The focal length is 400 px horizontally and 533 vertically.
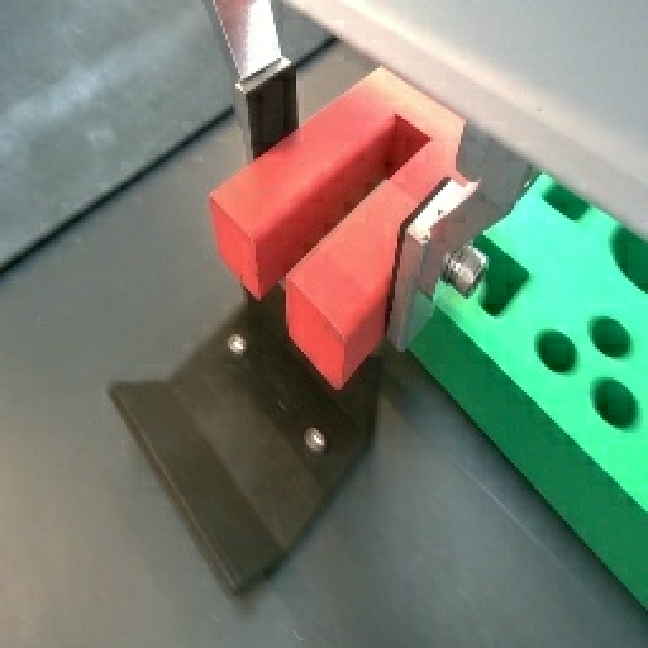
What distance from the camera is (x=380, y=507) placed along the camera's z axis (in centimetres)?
22.7

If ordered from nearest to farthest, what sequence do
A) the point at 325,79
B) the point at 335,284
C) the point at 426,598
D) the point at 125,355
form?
the point at 335,284, the point at 426,598, the point at 125,355, the point at 325,79

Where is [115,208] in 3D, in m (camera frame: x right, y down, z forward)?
(-0.183, -0.079, 0.357)

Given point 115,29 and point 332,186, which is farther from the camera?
point 115,29

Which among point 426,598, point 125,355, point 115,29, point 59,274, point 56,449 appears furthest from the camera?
point 115,29

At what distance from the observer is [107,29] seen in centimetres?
36.0

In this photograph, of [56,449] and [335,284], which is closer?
[335,284]

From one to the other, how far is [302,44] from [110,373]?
0.34 metres

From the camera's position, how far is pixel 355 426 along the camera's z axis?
0.24 metres

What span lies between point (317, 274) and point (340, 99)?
0.239ft

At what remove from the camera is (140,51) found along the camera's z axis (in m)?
0.37

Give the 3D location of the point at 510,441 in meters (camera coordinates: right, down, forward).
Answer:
(0.112, 0.051, 0.227)

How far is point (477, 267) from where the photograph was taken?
0.11 meters

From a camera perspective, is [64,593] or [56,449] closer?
[64,593]

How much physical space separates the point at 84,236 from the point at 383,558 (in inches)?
12.24

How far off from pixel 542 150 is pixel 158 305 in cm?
28.8

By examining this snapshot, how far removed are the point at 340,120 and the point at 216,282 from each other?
180 millimetres

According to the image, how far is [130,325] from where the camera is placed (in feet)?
0.97

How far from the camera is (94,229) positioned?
0.35 meters

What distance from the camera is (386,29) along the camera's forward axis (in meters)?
0.08

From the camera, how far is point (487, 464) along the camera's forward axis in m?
0.23

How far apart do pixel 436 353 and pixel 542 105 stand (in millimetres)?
194

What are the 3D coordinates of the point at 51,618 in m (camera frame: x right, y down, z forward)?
(-0.141, 0.118, 0.209)
